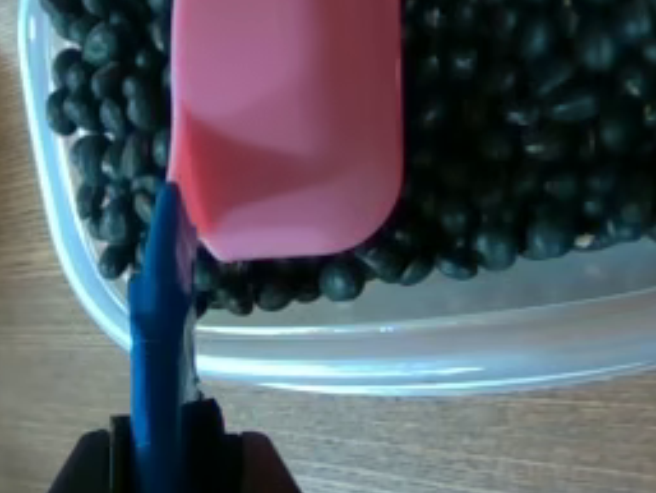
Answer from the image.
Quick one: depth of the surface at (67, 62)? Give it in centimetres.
17.9 centimetres.
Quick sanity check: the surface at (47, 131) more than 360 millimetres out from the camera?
No.
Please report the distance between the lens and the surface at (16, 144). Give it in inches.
11.9 inches.
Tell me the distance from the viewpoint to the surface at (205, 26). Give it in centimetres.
13.2 centimetres.
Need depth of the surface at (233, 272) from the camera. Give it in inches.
7.3 inches.
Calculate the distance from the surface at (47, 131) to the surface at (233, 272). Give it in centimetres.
5.5 centimetres.
